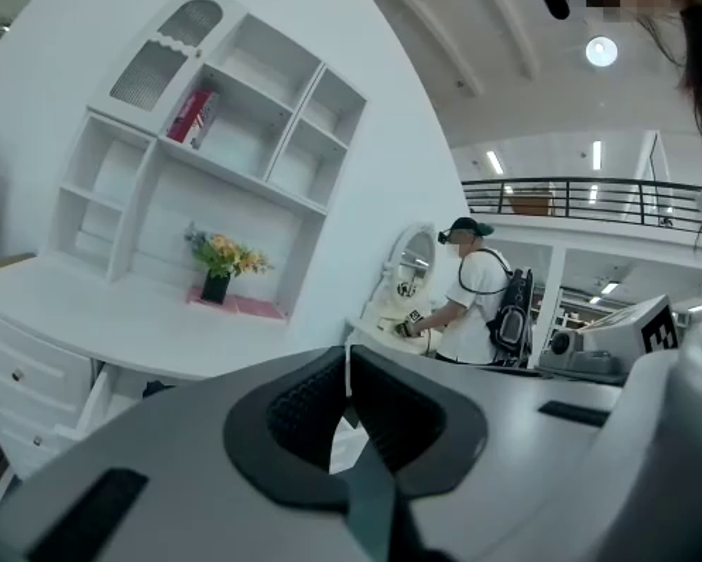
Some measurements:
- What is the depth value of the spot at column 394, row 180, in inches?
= 54.5
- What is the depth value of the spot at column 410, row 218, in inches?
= 62.4
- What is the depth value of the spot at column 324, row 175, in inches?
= 37.3
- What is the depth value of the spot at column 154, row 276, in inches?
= 27.9
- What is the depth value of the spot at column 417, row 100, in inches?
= 52.7
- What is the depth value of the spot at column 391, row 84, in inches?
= 45.1
